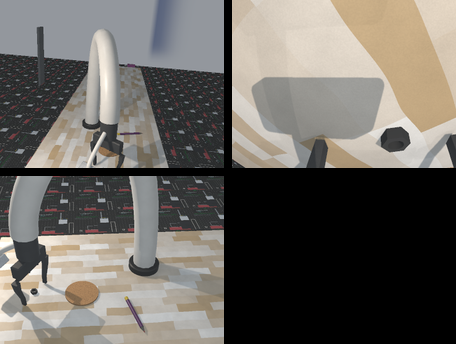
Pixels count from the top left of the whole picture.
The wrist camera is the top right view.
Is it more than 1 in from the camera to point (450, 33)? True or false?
True
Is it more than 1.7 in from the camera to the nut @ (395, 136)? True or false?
True
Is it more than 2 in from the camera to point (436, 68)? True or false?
True
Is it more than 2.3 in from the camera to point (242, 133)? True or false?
True
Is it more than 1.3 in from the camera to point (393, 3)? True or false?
True
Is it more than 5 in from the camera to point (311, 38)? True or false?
False
